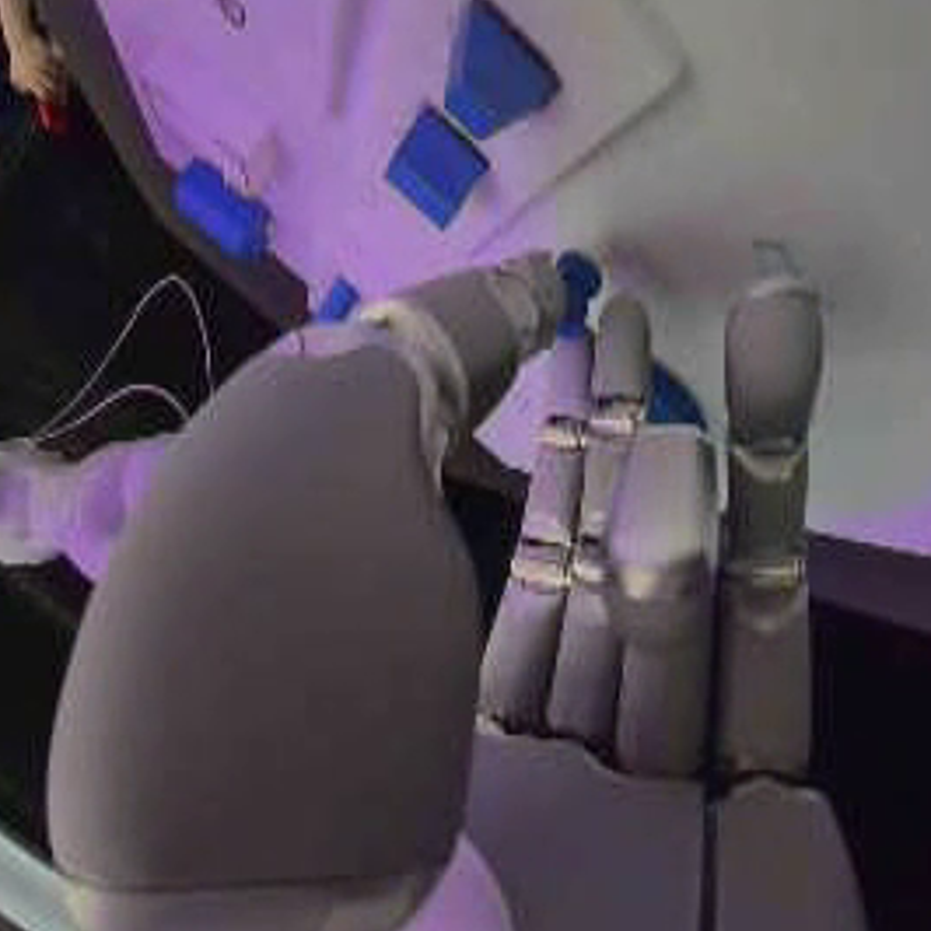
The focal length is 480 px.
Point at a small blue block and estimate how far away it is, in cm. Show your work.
Position in the image: (435, 166)
Edges: (404, 139), (466, 195)
Span in the image = sqrt((466 - 404)^2 + (195 - 139)^2) = 84 px
Physical span ≈ 2.0 cm
Depth = focal length * physical span / span in the image = 480 * 2.0 / 84 = 11.4 cm
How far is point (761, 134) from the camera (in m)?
0.07
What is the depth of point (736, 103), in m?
0.07
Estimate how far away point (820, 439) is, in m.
0.13
